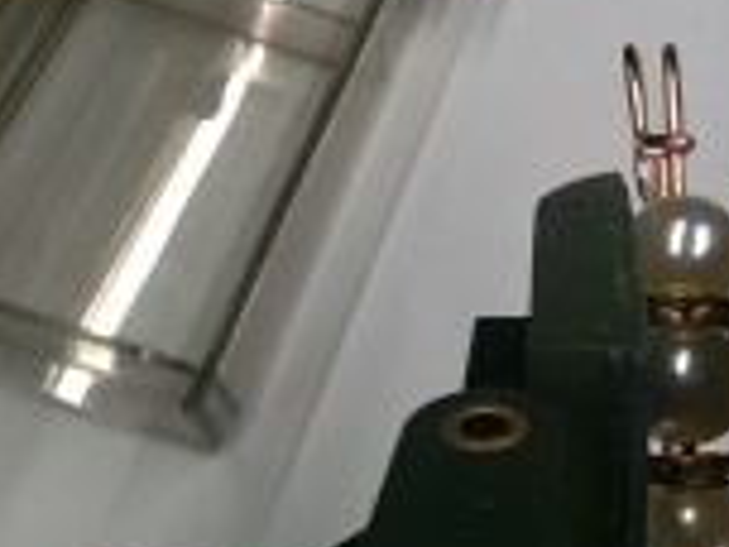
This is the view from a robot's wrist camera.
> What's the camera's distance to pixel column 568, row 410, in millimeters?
Approx. 77mm.
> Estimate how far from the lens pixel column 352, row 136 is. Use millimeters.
Approx. 207mm.
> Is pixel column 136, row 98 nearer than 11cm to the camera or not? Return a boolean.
False
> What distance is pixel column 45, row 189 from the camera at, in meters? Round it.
Approx. 0.21m.
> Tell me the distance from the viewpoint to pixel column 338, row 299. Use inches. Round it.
Approx. 8in.
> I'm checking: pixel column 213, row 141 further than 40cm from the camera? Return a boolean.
False
